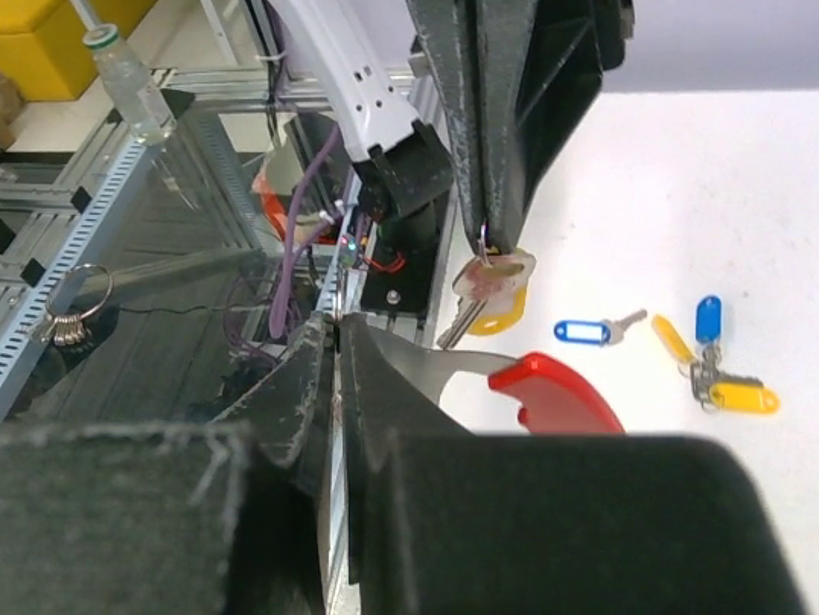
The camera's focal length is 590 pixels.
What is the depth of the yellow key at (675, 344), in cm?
48.8
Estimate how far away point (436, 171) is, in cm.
54.3
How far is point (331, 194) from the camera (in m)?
0.74
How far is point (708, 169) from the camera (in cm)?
62.4
